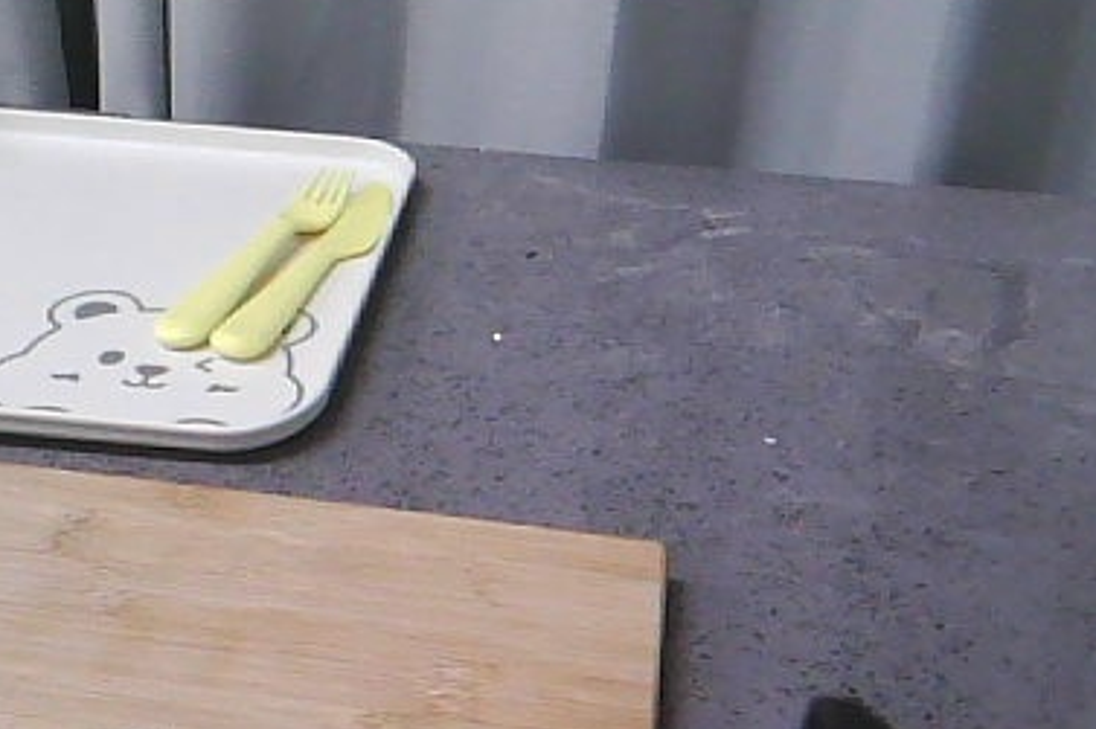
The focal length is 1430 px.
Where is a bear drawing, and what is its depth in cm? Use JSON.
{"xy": [94, 364], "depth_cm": 52.5}
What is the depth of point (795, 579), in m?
0.438
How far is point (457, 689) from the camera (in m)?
0.365
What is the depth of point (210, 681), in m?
0.367
